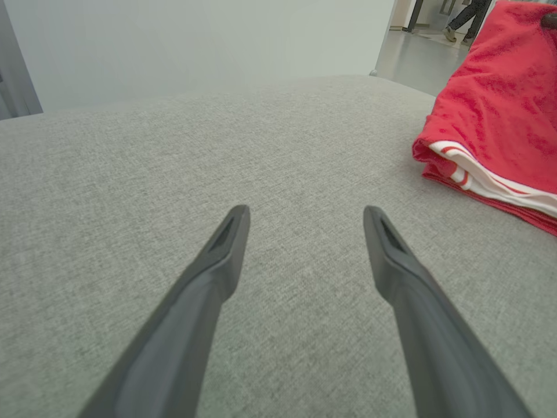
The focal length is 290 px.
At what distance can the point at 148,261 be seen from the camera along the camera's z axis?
0.423ft

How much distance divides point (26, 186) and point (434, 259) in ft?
0.75

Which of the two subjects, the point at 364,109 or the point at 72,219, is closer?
the point at 72,219

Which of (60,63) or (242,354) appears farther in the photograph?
(60,63)

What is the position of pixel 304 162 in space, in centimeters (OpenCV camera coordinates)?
(2.0, -3.5, 21.1)

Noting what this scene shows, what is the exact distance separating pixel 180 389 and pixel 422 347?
0.172ft

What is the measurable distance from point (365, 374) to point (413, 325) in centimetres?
5.7

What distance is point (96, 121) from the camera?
0.21 metres

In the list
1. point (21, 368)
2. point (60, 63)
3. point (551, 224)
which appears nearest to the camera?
point (21, 368)

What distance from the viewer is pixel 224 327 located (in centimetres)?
11.3

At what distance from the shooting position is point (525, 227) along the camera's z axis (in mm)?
197

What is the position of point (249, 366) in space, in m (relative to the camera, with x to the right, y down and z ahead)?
(-0.010, 0.057, 0.104)

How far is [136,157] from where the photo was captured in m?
0.18

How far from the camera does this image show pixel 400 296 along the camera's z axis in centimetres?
7.3

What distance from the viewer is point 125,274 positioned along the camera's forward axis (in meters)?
0.12

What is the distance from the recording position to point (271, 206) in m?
0.17

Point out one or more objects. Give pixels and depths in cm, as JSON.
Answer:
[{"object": "garment", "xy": [524, 121], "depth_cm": 21.2}]

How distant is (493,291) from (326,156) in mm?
142
